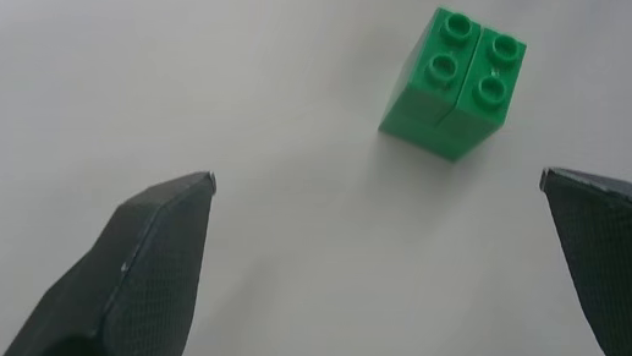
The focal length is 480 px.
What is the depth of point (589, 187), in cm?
8.4
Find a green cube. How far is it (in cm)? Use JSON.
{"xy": [452, 93], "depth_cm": 14.6}
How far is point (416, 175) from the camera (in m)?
0.168
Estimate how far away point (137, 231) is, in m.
0.068
